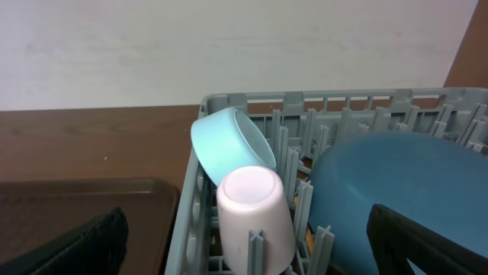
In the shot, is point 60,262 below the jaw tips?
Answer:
Yes.
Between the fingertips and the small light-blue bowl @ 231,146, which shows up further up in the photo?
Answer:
In the photo, the small light-blue bowl @ 231,146 appears further up.
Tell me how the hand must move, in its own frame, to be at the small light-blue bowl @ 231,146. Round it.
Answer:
Move 0.01 m left, 0.04 m down and 0.15 m forward.
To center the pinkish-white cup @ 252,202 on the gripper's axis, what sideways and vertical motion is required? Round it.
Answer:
To center the pinkish-white cup @ 252,202 on the tool axis, the gripper moves 0.01 m right and 0.06 m down.
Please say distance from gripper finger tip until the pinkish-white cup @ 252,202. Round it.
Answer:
0.10 m in a straight line.
